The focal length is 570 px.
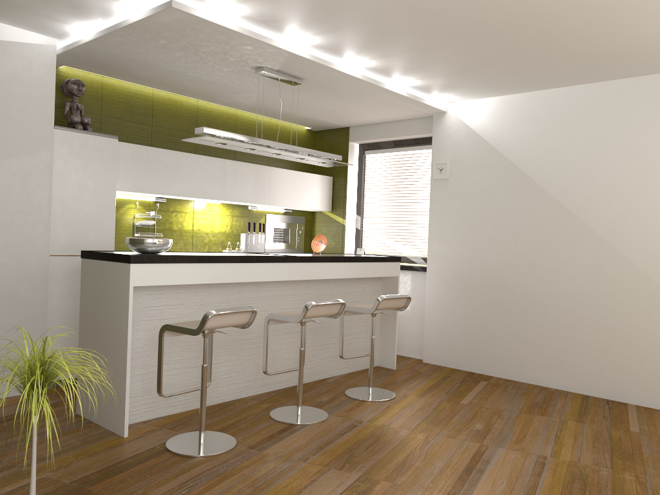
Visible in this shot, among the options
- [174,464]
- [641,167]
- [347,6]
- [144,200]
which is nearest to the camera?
[174,464]

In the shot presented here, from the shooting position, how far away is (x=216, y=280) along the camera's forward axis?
4.03 metres

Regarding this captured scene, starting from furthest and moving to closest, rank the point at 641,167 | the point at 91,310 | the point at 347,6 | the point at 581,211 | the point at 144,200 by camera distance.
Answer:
the point at 144,200
the point at 581,211
the point at 641,167
the point at 91,310
the point at 347,6

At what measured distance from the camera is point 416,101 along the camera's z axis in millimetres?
5610

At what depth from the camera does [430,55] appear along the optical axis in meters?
4.47

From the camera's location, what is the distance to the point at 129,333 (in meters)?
3.54

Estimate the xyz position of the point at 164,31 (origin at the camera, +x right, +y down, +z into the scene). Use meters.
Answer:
(-1.14, -1.49, 3.94)

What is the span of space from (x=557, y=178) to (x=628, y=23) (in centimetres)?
175

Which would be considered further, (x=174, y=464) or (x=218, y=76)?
(x=218, y=76)

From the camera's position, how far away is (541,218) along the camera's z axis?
5326 millimetres

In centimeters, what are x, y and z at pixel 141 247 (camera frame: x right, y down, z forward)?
(-127, 0, 385)

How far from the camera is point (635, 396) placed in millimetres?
4780

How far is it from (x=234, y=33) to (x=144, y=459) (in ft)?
9.13

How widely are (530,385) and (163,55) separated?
4.30 m

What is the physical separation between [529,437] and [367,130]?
4.11 m

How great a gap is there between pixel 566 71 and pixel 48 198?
169 inches

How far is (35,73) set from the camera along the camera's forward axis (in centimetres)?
434

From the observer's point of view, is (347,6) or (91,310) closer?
(347,6)

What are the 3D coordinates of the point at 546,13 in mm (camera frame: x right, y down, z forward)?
(1364, -1470, 3596)

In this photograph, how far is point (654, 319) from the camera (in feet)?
15.4

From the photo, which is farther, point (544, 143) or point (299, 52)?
point (544, 143)

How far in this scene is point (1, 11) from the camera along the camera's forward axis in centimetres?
393

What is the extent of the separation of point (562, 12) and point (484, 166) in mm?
2246
